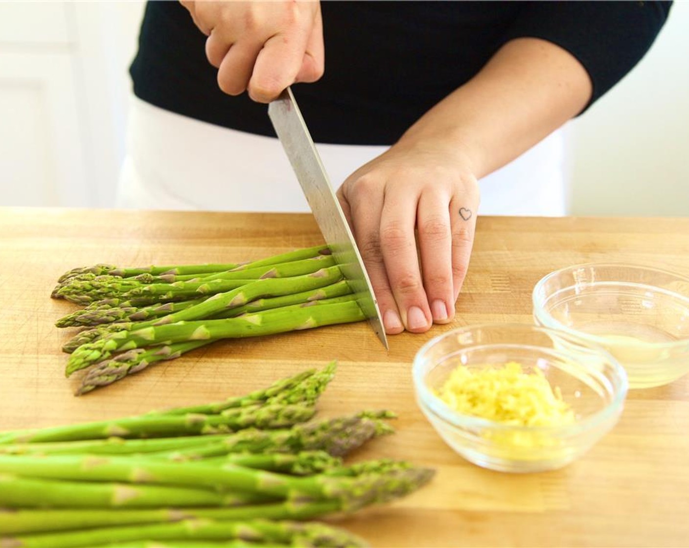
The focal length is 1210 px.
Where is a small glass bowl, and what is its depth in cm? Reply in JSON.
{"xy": [532, 352], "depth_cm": 64.7}
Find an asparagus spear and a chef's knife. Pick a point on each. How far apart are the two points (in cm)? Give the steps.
Asparagus spear: pixel (216, 330), depth ≈ 67.3 cm
Chef's knife: pixel (324, 203), depth ≈ 73.5 cm
Gap in the image plane ≈ 9.4 cm
Depth gap = 73.5 - 67.3 = 6.2 cm
Total distance = √(gap in the image plane² + depth gap²) = √(9.4² + 6.2²) = 11.3 cm
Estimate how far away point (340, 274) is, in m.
0.734
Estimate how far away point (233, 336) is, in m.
0.680
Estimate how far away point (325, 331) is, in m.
0.697
